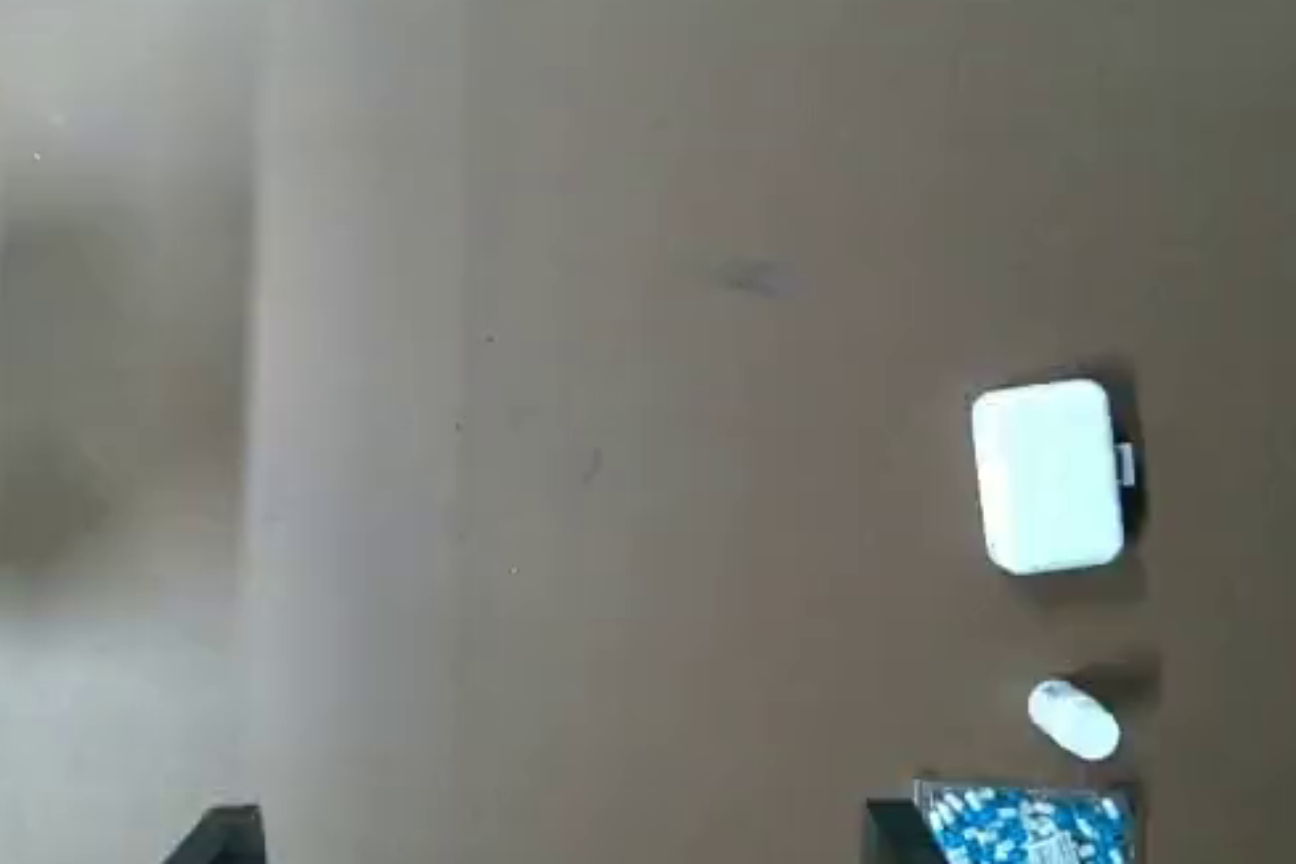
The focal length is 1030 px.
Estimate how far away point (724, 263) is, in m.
0.622
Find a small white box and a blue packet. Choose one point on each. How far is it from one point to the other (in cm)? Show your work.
Small white box: at (1045, 459), depth ≈ 59.2 cm
Blue packet: at (1034, 852), depth ≈ 62.5 cm
Offset across the image ≈ 24.1 cm
Depth offset = 62.5 - 59.2 = 3.3 cm
Straight-line distance = √(offset across the image² + depth offset²) = √(24.1² + 3.3²) = 24.3 cm
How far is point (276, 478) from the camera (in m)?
0.629
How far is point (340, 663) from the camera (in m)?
0.633
